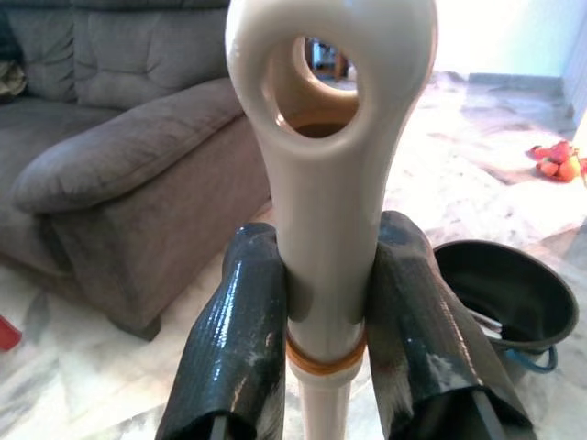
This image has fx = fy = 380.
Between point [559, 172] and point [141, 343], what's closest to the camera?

Point [141, 343]

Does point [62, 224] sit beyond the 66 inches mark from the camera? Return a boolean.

False

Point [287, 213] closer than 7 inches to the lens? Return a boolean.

True

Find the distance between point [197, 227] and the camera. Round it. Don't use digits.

Thirty-eight inches

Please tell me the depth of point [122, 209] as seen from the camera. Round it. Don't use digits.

Thirty-one inches

